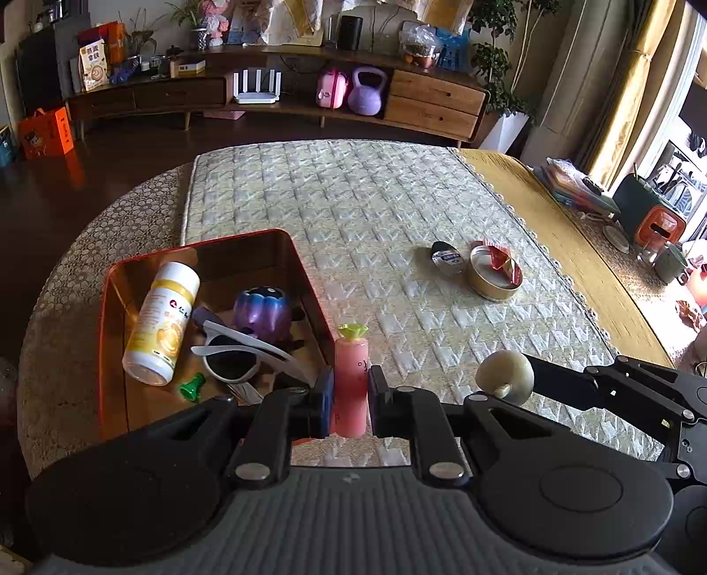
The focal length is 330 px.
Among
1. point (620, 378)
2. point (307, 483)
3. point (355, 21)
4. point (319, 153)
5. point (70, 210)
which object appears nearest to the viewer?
point (307, 483)

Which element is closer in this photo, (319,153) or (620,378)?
(620,378)

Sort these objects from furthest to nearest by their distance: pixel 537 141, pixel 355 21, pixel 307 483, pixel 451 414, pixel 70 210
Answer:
1. pixel 537 141
2. pixel 355 21
3. pixel 70 210
4. pixel 451 414
5. pixel 307 483

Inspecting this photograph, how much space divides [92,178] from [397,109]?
1.587 m

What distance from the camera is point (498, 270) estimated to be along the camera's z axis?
371mm

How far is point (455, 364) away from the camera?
306 mm

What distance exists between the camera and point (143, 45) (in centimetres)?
127.6

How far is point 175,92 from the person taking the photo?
1322 mm

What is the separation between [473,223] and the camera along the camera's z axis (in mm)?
467

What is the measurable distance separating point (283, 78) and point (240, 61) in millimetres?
296

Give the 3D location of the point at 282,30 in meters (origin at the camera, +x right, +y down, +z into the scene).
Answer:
(-0.354, -1.383, 1.300)

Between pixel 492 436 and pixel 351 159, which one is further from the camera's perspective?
pixel 351 159

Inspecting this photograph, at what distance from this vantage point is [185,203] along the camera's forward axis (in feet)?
1.319

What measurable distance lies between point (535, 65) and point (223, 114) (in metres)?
1.813

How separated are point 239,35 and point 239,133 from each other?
0.608 meters

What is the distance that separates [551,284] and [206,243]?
438 mm

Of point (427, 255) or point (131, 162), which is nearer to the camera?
point (427, 255)

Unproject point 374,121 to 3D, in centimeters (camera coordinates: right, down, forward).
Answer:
(12.9, -88.7, 153.0)

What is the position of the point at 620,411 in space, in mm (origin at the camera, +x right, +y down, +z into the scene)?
(133, 57, 114)

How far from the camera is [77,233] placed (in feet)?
3.235

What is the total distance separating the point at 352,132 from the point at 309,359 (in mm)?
1654

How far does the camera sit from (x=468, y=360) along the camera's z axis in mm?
310

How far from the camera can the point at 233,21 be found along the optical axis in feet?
4.191
